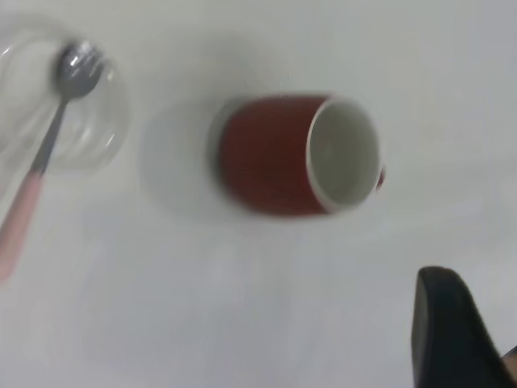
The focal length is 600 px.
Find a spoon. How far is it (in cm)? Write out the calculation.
Location: (80, 64)
Opposite edges: (1, 281), (88, 42)
Span in the image = sqrt((88 - 1)^2 + (281 - 42)^2) = 254 px
True span: about 14.2 cm
Distance = focal length * true span / span in the image = 600 * 14.2 / 254 = 33.5 cm
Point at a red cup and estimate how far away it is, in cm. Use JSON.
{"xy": [299, 154], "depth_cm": 36.7}
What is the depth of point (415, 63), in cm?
62.7
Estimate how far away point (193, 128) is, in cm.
41.0
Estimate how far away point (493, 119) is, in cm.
75.6
